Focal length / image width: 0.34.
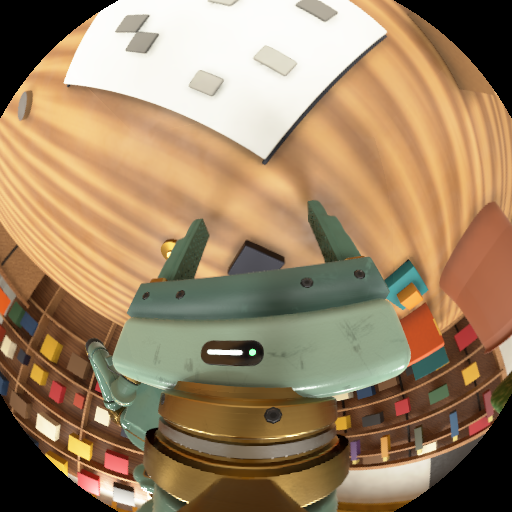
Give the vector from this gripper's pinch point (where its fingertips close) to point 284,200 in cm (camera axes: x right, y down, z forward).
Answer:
(2.6, -1.8, 0.3)

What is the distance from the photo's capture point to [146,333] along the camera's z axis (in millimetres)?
53

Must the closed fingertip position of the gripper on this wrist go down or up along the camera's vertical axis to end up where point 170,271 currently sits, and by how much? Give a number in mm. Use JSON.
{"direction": "down", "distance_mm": 42}

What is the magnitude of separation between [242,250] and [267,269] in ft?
0.121

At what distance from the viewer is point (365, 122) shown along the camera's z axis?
96 millimetres

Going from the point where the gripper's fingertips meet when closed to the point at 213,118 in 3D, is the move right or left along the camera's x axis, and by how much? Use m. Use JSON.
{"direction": "left", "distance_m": 0.030}

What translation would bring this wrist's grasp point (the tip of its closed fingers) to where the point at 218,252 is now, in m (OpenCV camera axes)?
(-0.042, 0.029, 0.045)

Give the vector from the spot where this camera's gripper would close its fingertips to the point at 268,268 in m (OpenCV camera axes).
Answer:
(0.014, 0.046, 0.042)

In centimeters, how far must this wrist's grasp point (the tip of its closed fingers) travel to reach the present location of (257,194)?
2.2

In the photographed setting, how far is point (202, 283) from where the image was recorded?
69mm

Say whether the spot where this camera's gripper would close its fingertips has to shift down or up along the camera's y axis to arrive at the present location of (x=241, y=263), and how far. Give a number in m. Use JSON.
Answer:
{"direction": "down", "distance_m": 0.041}

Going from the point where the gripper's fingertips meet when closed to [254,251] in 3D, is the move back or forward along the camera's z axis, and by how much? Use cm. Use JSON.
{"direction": "forward", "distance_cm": 2.7}

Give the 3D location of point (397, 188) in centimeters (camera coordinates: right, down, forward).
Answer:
(14.7, -7.0, 13.1)

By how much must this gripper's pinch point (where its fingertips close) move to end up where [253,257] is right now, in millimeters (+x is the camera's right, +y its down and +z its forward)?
(-2, 34, 33)

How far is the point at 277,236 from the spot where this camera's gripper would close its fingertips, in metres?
0.039

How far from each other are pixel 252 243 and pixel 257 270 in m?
0.033

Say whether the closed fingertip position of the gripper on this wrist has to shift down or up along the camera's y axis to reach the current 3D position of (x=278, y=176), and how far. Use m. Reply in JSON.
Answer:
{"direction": "up", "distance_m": 0.035}

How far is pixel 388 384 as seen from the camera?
148.8 cm

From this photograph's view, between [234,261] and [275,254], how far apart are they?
0.045 meters

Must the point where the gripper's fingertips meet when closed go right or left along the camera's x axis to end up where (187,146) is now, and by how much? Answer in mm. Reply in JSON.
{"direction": "left", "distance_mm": 57}
